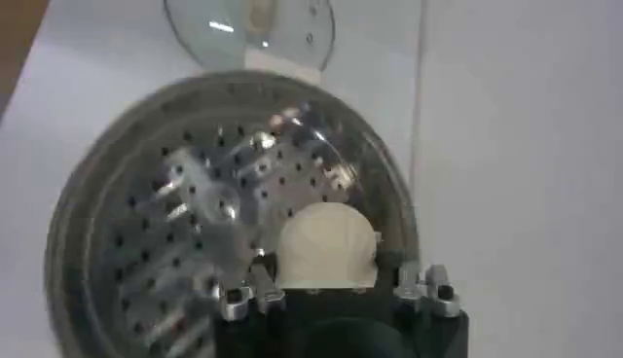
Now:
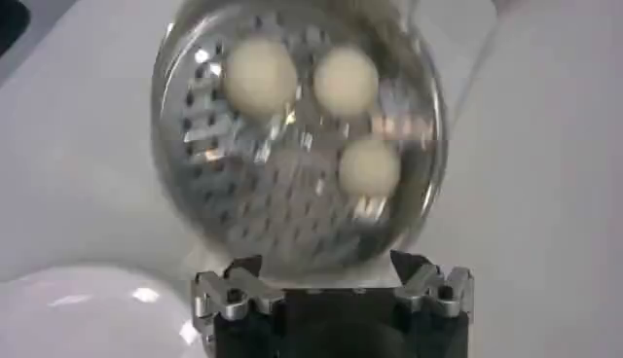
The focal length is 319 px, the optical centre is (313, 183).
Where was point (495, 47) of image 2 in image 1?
[431, 32]
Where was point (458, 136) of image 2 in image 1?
[426, 139]
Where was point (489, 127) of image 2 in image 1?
[453, 124]
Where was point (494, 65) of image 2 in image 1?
[435, 53]
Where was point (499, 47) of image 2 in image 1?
[434, 31]
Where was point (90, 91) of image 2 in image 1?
[25, 269]
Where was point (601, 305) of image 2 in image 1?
out of view
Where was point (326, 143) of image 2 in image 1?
hidden
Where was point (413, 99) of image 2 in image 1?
[359, 158]
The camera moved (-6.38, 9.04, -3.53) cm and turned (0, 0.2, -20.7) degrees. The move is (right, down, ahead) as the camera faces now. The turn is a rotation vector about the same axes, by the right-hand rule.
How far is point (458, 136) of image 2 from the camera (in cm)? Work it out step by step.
In image 1: (426, 139)
Lens distortion: small
With the camera's turn undone = (426, 139) rotated by (0, -0.2, 20.7) degrees = (433, 182)
Shift in y = 182 - 136 = 46 px
Pixels from centre = 182 - 183 = -1 px
Depth = (focal length * move down - pixels from centre * move ahead) / shift = (319 * 9.04 - (-1) * (-3.53)) / 46 = (2883.76 - 3.53) / 46 = 2880.23 / 46 = 62.6 cm
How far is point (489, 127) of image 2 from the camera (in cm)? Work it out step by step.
In image 1: (453, 124)
Lens distortion: small
With the camera's turn undone = (453, 124) rotated by (0, -0.2, 20.7) degrees = (463, 177)
Shift in y = 177 - 127 = 50 px
Pixels from centre = 177 - 183 = -6 px
Depth = (focal length * move down - pixels from centre * move ahead) / shift = (319 * 9.04 - (-6) * (-3.53)) / 50 = (2883.76 - 21.18) / 50 = 2862.58 / 50 = 57.3 cm
